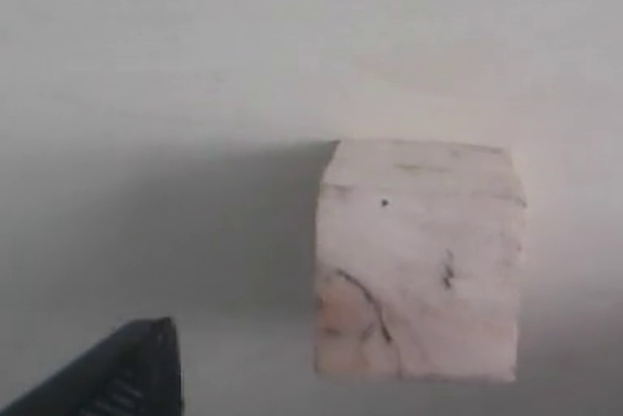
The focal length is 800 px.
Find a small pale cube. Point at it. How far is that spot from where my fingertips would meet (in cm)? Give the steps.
Where the fingertips would meet: pixel (437, 382), depth: about 12.0 cm
Small pale cube: pixel (419, 221), depth: about 15.3 cm
Ahead = object depth - fingertip depth = 15.3 - 12.0 = 3.3 cm
Right of the fingertips: about -0.3 cm
Down from the fingertips: about -2.2 cm
Total distance = sqrt(ahead^2 + right^2 + down^2) = sqrt(3.3^2 + (-0.3)^2 + (-2.2)^2) = 4.0 cm
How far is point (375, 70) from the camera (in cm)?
18.4
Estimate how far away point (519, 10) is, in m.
0.179
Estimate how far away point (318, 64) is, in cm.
18.4
